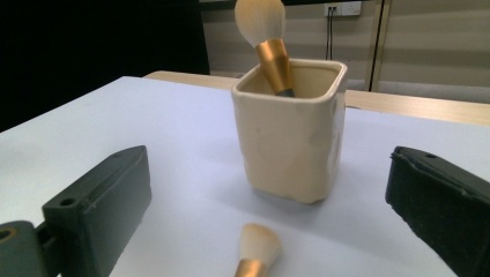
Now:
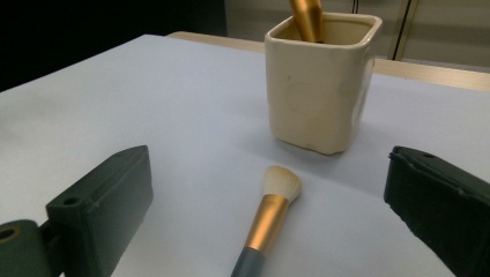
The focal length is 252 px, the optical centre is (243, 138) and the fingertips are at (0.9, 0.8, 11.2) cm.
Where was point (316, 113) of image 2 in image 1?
[290, 164]
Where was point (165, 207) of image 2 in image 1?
out of view
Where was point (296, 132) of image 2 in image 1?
[273, 182]
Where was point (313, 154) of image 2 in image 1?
[293, 203]
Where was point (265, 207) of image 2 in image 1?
[242, 274]
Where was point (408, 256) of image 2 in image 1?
out of view
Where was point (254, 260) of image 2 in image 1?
out of view
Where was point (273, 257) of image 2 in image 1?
out of view
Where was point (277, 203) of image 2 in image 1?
[255, 270]
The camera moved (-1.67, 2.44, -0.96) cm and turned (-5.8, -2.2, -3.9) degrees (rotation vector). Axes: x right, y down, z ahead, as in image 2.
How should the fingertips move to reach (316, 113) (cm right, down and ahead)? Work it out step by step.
Same point in image 1: (290, 164)
Lens distortion: small
With the camera's turn undone = (290, 164) rotated by (5.8, 2.2, 3.9) degrees = (299, 142)
Shift in y = 142 - 113 = 29 px
Pixels from centre = 142 - 138 = 4 px
Depth = (focal length × move down - pixels from centre × move ahead) / shift = (252 × 2.44 - 4 × (-0.96)) / 29 = (614.88 - (-3.84)) / 29 = 618.72 / 29 = 21.3 cm
Right of the camera = (x - centre x) × depth / focal length = (316 - 243) × 21.3 / 252 = 6.2 cm
Down from the camera = (y - centre y) × depth / focal length = (113 - 138) × 21.3 / 252 = -2.1 cm
From the fingertips = (right, down, depth) - fingertips = (6.2, -2.1, 21.3) - (0.9, 0.8, 11.2) = (5.3, -2.9, 10.1) cm
Between the fingers? no
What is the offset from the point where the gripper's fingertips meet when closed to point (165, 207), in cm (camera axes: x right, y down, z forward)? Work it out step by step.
Same point in image 1: out of view, so can't triangulate
Estimated depth ≈ 21.9 cm
Right of the camera = (x - centre x) × depth / focal length = (165 - 243) × 21.9 / 252 = -6.8 cm
Down from the camera = (y - centre y) × depth / focal length = (207 - 138) × 21.9 / 252 = 6.0 cm
From the fingertips = (right, down, depth) - fingertips = (-6.8, 6.0, 21.9) - (0.9, 0.8, 11.2) = (-7.7, 5.2, 10.7) cm
Between the fingers? no
